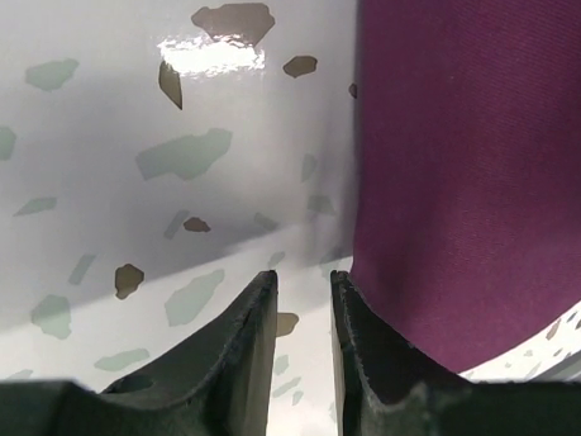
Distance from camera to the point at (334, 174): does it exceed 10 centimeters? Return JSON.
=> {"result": true}
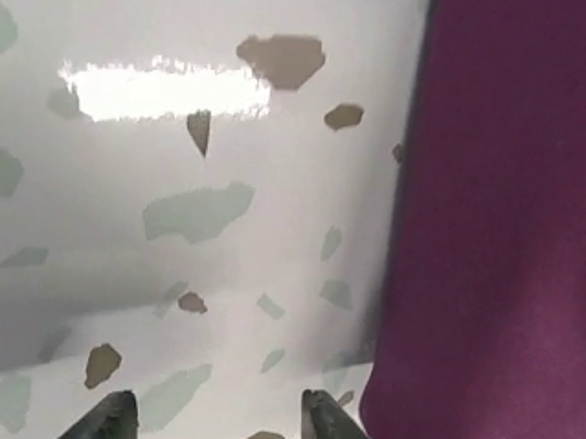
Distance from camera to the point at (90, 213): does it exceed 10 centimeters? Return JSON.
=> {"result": true}
